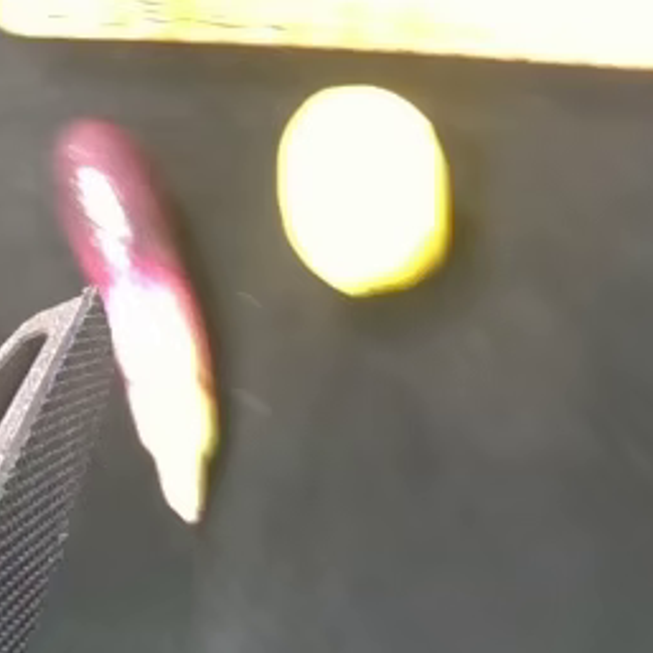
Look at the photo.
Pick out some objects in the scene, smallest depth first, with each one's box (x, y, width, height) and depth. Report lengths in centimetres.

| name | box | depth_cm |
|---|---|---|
| yellow lemon | [277, 86, 173, 209] | 30.3 |
| purple eggplant | [56, 122, 160, 401] | 32.4 |

